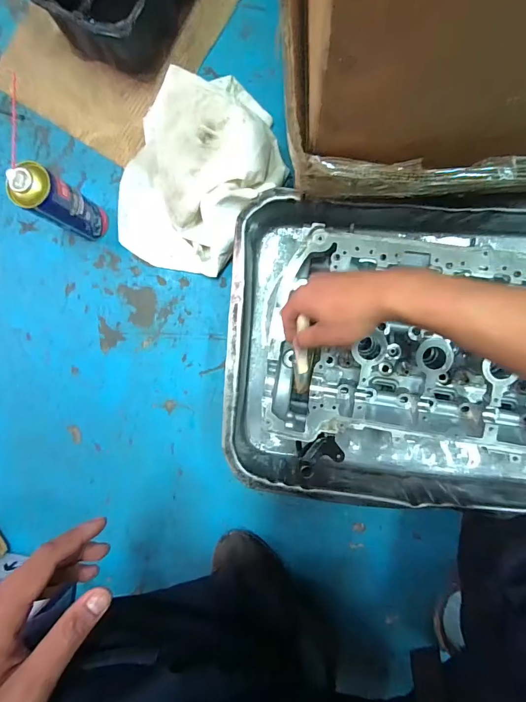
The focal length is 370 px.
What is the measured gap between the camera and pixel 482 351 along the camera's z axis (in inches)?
11.11

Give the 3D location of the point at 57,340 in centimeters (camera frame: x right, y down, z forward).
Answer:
(-37.2, -1.8, 66.2)

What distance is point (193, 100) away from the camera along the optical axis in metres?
0.564

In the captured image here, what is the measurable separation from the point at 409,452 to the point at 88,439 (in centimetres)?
56.2

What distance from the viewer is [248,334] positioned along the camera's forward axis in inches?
23.56

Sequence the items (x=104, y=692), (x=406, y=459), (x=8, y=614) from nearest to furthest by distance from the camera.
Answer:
(x=8, y=614), (x=104, y=692), (x=406, y=459)

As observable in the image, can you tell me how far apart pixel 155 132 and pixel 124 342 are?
35.1 cm

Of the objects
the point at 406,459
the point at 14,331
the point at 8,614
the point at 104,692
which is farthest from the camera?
the point at 14,331

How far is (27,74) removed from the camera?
0.664 metres

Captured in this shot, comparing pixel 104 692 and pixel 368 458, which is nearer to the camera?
pixel 104 692

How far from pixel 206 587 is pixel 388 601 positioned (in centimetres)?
33.4

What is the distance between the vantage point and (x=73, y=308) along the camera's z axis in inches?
25.93

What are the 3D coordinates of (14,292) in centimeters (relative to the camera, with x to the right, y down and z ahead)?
(-45.6, -10.8, 67.1)

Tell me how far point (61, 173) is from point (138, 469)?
0.543 m

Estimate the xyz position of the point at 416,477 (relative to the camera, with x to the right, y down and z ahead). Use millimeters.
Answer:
(245, 201, 583)

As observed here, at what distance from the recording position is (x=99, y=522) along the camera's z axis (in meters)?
0.291

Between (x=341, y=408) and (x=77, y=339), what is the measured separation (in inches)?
18.76

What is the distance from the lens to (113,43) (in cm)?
55.8

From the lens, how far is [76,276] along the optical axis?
25.98 inches

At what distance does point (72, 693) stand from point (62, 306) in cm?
56.6

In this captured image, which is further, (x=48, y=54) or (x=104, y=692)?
(x=48, y=54)

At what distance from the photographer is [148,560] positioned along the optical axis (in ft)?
2.133

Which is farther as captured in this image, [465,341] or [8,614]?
[465,341]
